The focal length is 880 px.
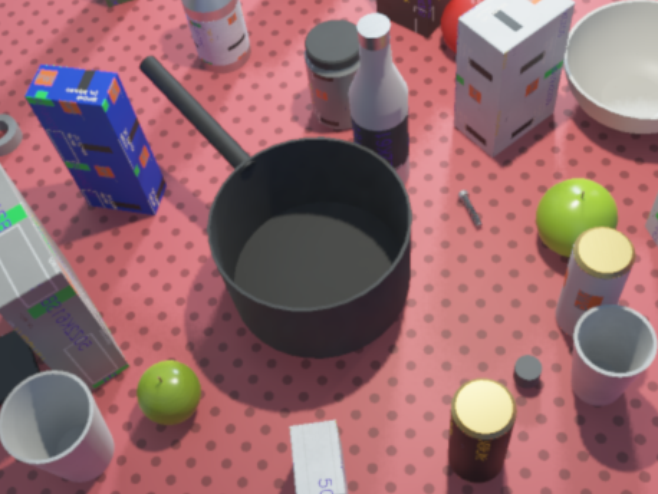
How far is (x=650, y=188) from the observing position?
0.968 metres

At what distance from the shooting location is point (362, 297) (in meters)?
0.809

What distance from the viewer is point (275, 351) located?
90.9cm

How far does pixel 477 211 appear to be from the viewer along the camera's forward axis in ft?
3.194

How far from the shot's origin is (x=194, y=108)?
918 mm

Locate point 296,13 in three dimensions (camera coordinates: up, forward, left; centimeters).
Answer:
(30.5, 115.7, 4.2)

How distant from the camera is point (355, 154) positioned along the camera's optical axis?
90.4 cm

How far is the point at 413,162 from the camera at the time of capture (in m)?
1.016

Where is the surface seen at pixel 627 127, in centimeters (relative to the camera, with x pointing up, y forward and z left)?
(12.8, 95.3, -31.8)

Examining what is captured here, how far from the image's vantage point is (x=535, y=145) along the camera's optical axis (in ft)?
3.319

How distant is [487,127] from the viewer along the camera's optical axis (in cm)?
97.5

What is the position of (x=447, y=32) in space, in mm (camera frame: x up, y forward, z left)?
(254, 1052, -140)
